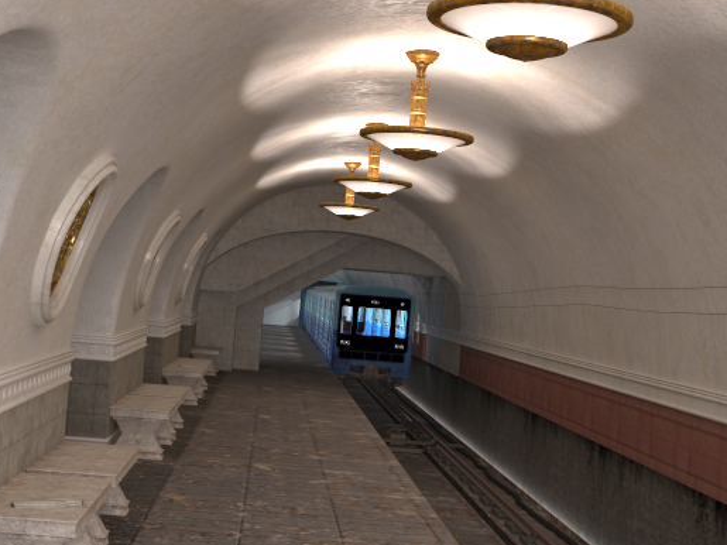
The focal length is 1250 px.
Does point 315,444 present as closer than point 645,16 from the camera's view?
No

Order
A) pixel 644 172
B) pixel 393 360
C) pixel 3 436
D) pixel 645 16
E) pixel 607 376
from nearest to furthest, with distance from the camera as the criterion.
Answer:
1. pixel 3 436
2. pixel 645 16
3. pixel 644 172
4. pixel 607 376
5. pixel 393 360

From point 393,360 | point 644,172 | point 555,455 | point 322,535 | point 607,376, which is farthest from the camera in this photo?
point 393,360

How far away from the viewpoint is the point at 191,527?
9.41 meters

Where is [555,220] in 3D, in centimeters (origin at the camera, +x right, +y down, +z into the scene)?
(237, -64, 1559)

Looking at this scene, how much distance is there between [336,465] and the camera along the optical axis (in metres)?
13.5

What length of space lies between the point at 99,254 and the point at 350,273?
45090 mm

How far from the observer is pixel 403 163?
64.1ft

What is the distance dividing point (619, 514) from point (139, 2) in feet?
33.3

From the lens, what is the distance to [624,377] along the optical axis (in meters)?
14.1

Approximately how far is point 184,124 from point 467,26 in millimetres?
4471

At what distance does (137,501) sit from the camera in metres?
10.3

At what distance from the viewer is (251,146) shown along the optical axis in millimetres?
14803

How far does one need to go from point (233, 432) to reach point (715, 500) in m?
6.33

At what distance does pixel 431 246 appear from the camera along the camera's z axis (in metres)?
25.5

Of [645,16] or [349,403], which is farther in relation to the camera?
[349,403]

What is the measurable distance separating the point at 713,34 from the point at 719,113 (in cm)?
119

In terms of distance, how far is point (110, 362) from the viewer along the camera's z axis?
41.3 feet

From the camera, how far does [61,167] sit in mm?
7190

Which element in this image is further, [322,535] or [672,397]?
[672,397]

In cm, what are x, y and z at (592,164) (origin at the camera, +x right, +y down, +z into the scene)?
(227, -108, 1253)

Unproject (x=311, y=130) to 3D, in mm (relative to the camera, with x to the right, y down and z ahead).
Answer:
(-664, -1799, 15806)

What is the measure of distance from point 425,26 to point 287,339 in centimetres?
3636
